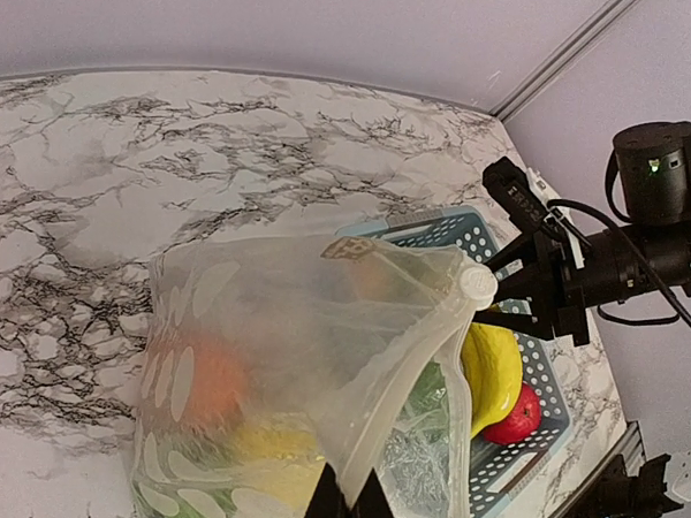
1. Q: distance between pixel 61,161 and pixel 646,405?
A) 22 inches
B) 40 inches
B
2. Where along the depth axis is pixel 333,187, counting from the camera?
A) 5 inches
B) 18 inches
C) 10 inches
B
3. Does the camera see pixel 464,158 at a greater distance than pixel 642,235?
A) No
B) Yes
B
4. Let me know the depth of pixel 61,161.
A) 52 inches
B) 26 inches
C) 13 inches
C
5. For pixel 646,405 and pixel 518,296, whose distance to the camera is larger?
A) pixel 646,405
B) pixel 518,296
A
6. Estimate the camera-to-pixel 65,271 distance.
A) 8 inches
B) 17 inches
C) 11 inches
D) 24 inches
C
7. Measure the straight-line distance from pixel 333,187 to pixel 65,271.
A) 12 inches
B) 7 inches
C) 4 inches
A
